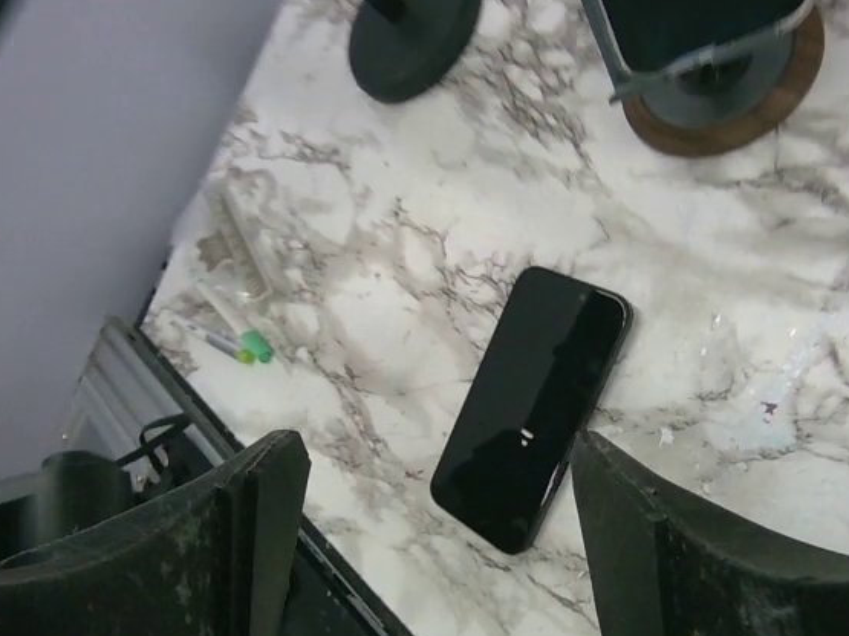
[request] Is the black phone in the direction the gripper goes when it moves left in the camera image?
[reply] no
[request] To drag the round brown stand located at (735, 133) away from the centre of the photo, which way should it be pulled, right or left?
[reply] right
[request] If something struck the black phone on its left as seen in the photo, would the black phone move toward the edge or the middle of the frame?
[reply] the edge
